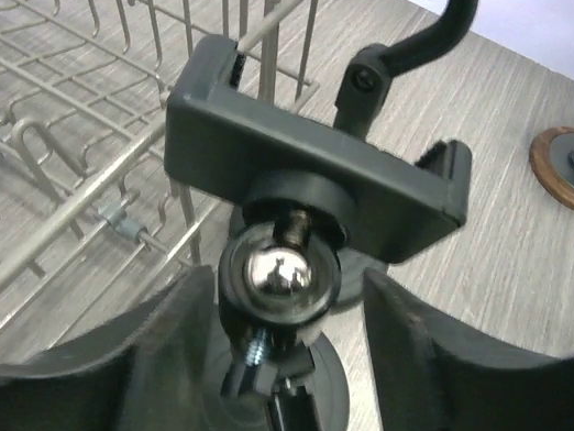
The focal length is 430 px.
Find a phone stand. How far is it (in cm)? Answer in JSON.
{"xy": [308, 174], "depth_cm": 9.6}
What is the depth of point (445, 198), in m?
0.10
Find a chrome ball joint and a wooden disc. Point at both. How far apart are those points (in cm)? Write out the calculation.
Chrome ball joint: at (277, 273), depth ≈ 9.1 cm
Wooden disc: at (560, 187), depth ≈ 34.9 cm
Difference across the image ≈ 22.2 cm
Depth difference = 34.9 - 9.1 = 25.8 cm
Straight-line distance = √(difference across the image² + depth difference²) = √(22.2² + 25.8²) = 34.0 cm
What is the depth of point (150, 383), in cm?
8.2
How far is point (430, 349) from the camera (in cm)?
8.2
